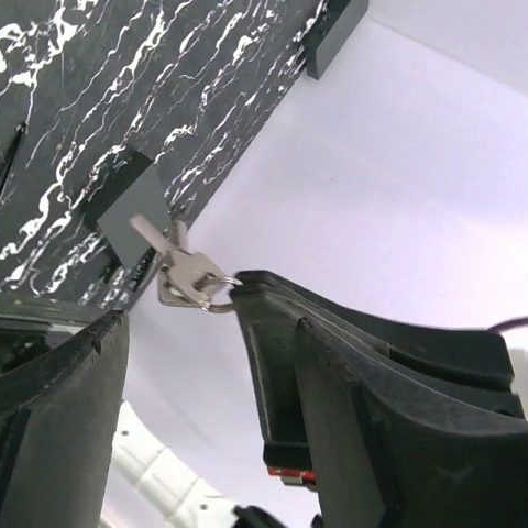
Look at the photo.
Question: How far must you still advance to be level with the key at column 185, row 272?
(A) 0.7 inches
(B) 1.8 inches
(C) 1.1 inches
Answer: C

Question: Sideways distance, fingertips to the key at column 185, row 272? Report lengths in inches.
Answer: left: 0.3 inches

